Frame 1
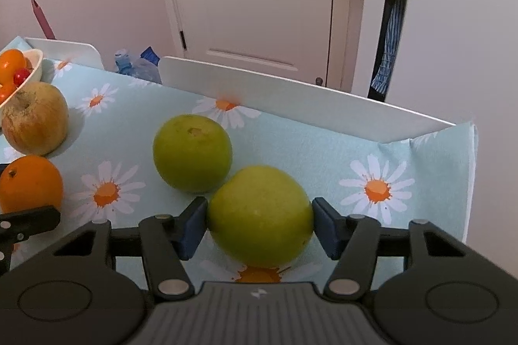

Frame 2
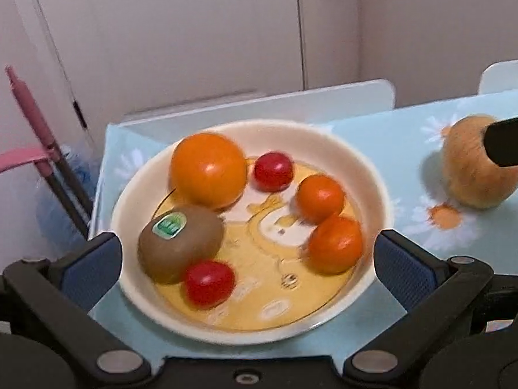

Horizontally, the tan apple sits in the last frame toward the right.
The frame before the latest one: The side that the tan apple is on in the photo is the left.
